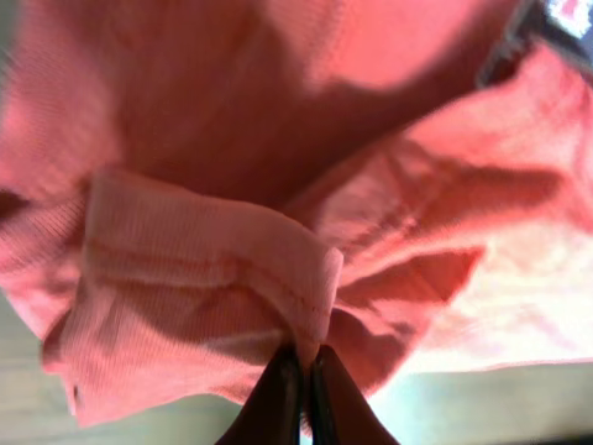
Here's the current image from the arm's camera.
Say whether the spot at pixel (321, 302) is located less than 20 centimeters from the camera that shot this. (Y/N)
Y.
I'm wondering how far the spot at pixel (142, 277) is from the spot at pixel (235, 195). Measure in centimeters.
Around 3.5 centimeters, point to point.
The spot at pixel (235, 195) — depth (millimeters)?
It's about 119 millimeters away.
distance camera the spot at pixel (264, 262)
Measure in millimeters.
Its depth is about 104 millimeters.
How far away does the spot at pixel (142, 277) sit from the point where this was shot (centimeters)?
It's 11.4 centimeters away.
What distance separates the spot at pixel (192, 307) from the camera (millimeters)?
Around 115 millimeters.
